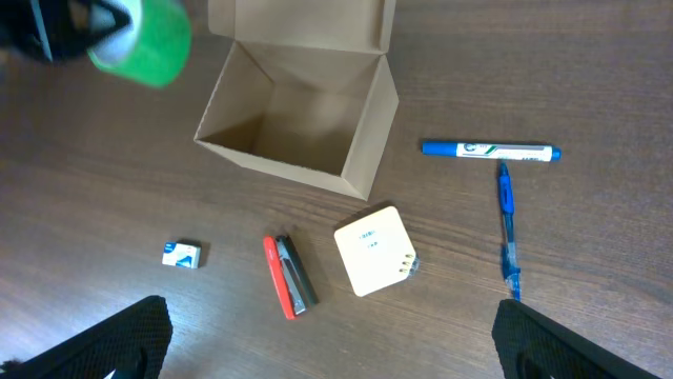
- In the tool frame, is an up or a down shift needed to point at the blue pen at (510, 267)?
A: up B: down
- B
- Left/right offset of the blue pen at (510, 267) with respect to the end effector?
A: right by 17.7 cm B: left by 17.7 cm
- A
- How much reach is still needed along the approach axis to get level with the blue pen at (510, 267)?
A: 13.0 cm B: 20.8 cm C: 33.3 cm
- B
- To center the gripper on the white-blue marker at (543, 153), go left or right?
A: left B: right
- B
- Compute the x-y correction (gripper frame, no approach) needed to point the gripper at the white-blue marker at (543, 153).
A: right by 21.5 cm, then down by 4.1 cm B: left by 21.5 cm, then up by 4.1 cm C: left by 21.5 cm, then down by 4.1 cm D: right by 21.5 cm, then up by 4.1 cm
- A
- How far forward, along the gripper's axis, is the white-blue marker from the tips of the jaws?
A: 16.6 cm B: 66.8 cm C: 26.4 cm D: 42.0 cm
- C
